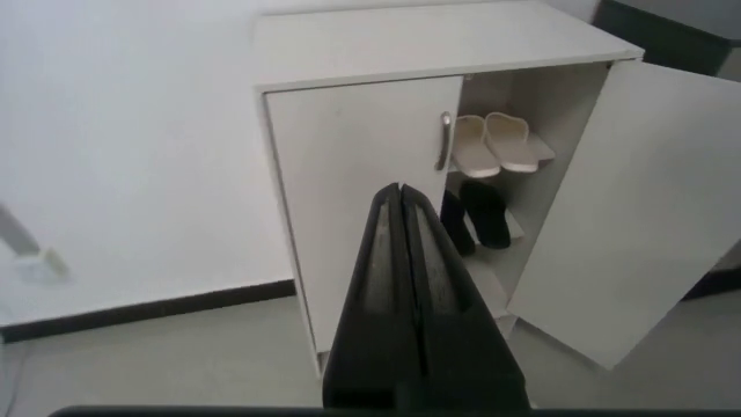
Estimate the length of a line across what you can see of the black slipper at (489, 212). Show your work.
Actual span ≈ 8.1 cm
Opposite edges: (472, 221), (505, 205)
Apparent span = √((505 − 472)² + (221 − 205)²) = 37 px
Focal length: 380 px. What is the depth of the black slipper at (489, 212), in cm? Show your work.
Depth = focal length × actual span / apparent span = 380 × 8.1 / 37 = 83.2 cm
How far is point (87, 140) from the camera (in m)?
0.671
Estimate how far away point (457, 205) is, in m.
0.837
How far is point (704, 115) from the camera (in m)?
0.466
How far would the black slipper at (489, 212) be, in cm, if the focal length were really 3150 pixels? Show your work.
Depth = focal length × actual span / apparent span = 3150 × 8.1 / 37 = 689.6 cm
